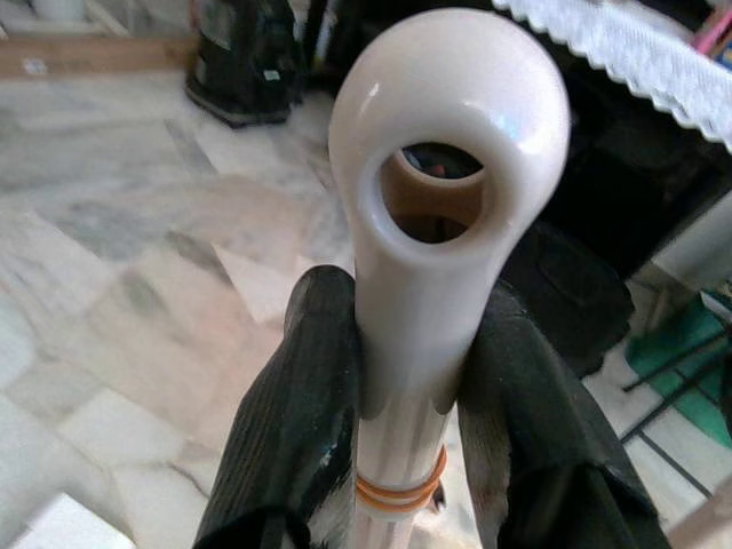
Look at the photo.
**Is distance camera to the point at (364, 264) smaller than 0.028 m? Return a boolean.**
False

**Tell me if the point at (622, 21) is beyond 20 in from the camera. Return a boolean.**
True

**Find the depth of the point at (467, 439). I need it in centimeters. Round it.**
Roughly 8 cm.

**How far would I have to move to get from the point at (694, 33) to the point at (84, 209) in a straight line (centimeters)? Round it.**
Roughly 155 cm.

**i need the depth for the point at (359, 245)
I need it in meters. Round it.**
Roughly 0.07 m.

